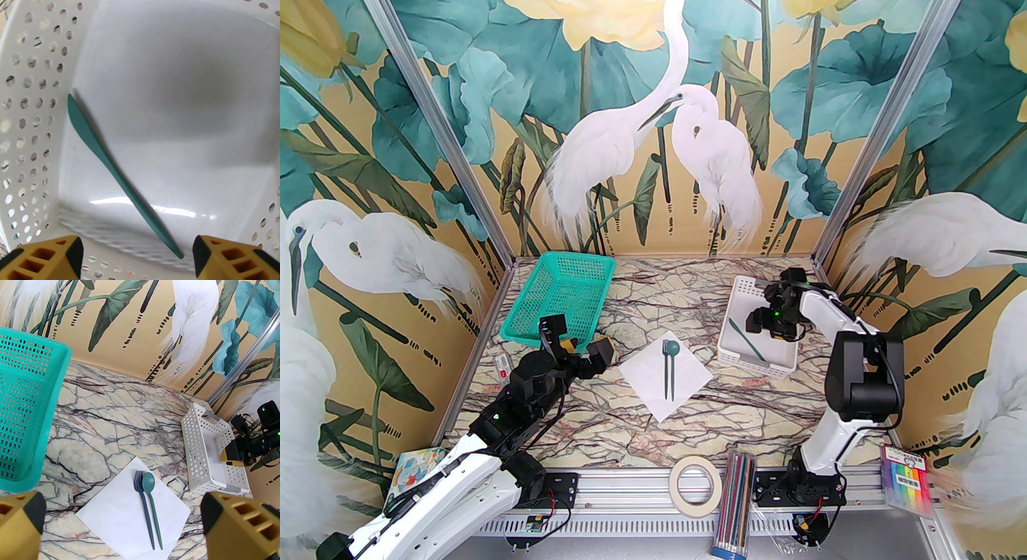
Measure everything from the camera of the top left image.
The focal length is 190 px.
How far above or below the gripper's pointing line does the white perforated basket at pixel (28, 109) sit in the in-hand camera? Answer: Up: 5.5 cm
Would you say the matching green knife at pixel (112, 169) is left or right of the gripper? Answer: Left
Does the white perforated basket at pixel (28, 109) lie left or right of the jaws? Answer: Left
